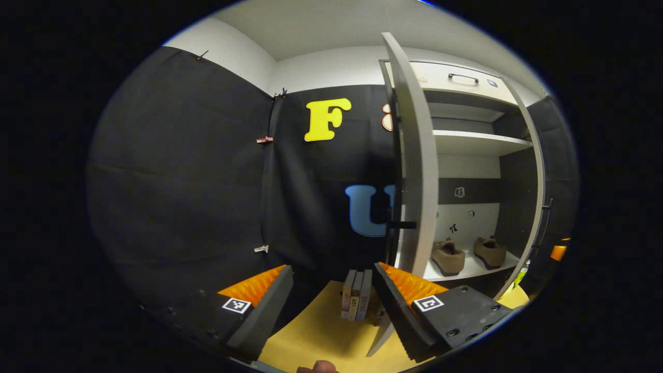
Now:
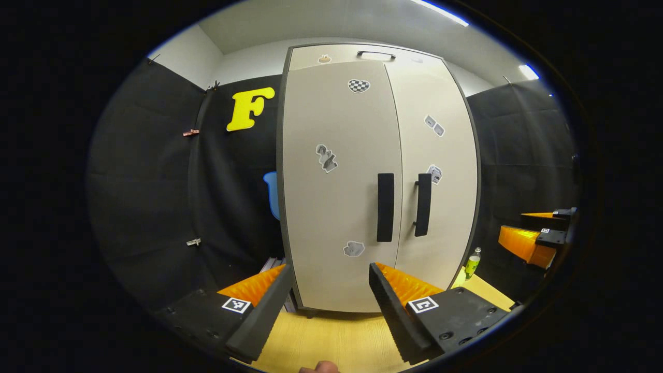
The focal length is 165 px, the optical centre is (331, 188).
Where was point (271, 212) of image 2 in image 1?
[350, 225]
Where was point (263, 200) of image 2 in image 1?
[345, 213]
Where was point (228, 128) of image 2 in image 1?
[306, 138]
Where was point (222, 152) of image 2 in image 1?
[301, 161]
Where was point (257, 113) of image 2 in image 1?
[336, 124]
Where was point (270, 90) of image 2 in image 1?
[346, 101]
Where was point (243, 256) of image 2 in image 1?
[310, 264]
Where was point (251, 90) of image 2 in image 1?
[326, 100]
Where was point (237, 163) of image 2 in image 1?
[317, 174]
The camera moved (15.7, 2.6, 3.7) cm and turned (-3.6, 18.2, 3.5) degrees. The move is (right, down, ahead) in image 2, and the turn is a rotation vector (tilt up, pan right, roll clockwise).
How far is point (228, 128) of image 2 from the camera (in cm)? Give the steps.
In image 1: (306, 138)
Lens distortion: too large to triangulate
Depth ≈ 80.8 cm
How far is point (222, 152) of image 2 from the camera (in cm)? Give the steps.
In image 1: (301, 161)
Lens distortion: too large to triangulate
Depth ≈ 80.5 cm
